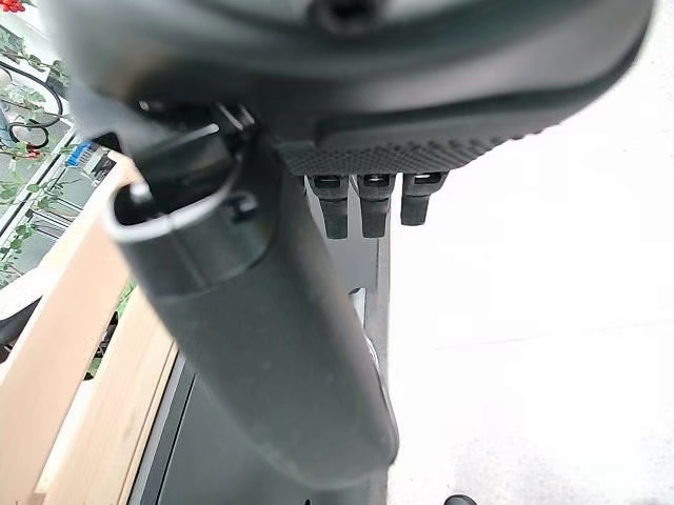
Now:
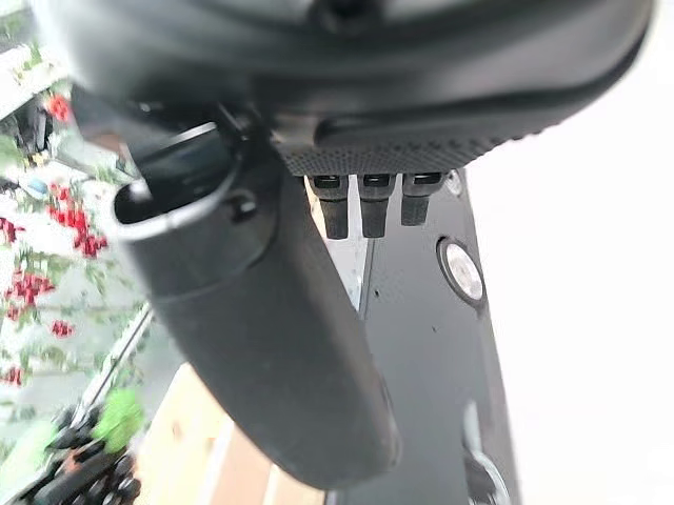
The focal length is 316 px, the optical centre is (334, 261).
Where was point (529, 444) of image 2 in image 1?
[395, 328]
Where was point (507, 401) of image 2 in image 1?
[384, 296]
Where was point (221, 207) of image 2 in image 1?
on the gripper
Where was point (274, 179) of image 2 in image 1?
on the gripper
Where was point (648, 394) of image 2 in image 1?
[489, 283]
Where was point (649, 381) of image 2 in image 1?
[491, 273]
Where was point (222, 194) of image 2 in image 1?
on the gripper
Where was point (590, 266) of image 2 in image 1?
[470, 180]
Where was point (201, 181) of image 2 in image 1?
on the gripper
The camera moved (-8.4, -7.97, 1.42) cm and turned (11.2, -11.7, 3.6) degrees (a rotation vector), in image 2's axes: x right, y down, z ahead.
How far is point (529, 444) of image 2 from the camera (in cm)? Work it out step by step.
Same point in image 1: (395, 328)
Lens distortion: small
Corrected for the turn = (395, 328) rotated by (-11.2, 11.7, -3.6) degrees = (479, 397)
Parallax in x = 479 − 529 = -50 px
Pixels from centre = 479 − 334 = 145 px
Depth = (focal length × move right − pixels from centre × move ahead) ÷ parallax = (316 × (-8.4) − 145 × 1.42) ÷ (-50) = (-2654.4 − 205.9) ÷ (-50) = -2860.3 ÷ (-50) = 57.2 cm
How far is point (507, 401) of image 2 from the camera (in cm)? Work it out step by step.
Same point in image 1: (384, 296)
Lens distortion: small
Corrected for the turn = (384, 296) rotated by (-11.2, 11.7, -3.6) degrees = (462, 359)
Parallax in x = 462 − 507 = -45 px
Pixels from centre = 462 − 334 = 128 px
Depth = (focal length × move right − pixels from centre × move ahead) ÷ parallax = (316 × (-8.4) − 128 × 1.42) ÷ (-45) = (-2654.4 − 181.76) ÷ (-45) = -2836.16 ÷ (-45) = 63.0 cm
